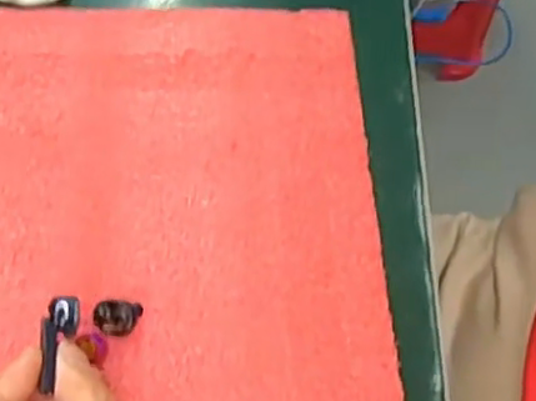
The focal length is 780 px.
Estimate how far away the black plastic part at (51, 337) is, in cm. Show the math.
Edge pixels: (66, 296), (45, 396)
True size ≈ 3.6 cm
Size in the image = √((66 − 45)² + (396 − 296)²) = 102 px
Distance = focal length × true size ÷ size in the image = 780 × 3.6 ÷ 102 = 27.5 cm
